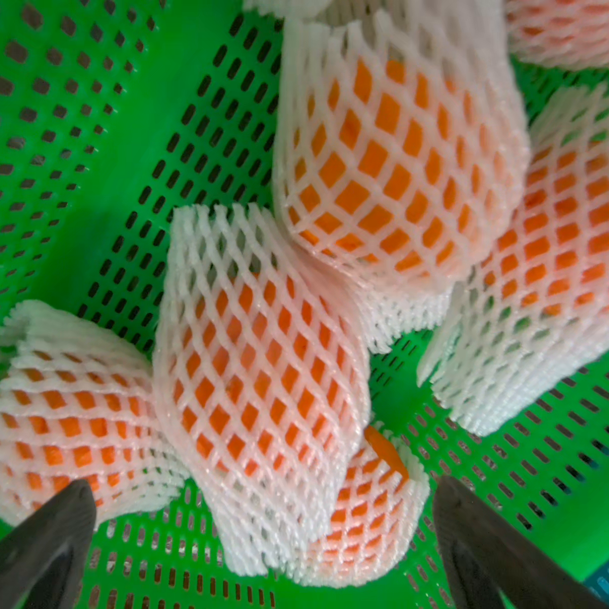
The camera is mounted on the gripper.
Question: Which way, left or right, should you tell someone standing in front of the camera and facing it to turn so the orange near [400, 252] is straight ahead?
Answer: left

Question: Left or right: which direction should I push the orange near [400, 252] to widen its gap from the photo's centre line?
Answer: right

